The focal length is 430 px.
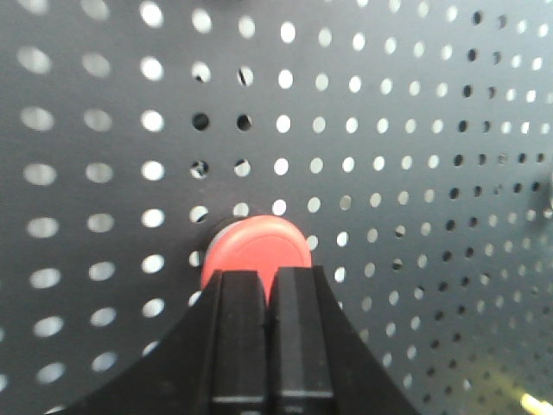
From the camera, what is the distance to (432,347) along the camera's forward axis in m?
0.23

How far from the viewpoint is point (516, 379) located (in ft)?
0.90

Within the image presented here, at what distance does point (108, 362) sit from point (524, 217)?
22.1 centimetres

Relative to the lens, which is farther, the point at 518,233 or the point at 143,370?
the point at 518,233

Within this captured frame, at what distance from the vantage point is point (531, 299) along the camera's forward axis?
10.34 inches

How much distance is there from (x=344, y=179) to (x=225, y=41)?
0.237 feet

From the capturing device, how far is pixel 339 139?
169 mm

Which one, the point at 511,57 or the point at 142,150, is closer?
the point at 142,150

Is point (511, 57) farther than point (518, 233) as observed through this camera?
No

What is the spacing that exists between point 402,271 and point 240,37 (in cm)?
13.0

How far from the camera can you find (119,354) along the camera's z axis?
0.15 meters

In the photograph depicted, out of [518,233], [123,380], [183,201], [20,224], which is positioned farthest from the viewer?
[518,233]

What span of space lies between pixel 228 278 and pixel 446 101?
0.14m

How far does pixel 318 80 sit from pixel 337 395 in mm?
118

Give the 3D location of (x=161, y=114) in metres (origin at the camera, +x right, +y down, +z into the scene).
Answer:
(-0.034, -0.024, 0.136)

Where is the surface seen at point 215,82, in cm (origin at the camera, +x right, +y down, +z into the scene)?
(-1.7, -3.6, 14.2)

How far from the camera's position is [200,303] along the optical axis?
91 millimetres

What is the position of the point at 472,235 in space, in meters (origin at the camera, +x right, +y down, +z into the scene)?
(0.106, 0.024, 0.222)

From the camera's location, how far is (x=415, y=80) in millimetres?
181

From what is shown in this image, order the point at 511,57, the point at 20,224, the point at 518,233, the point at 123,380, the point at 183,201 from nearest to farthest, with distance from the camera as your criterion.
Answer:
the point at 123,380 → the point at 20,224 → the point at 183,201 → the point at 511,57 → the point at 518,233

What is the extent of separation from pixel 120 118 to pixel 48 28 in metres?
0.03

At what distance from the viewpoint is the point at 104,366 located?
14.5 cm

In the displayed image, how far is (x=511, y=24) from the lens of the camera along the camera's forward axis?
200mm
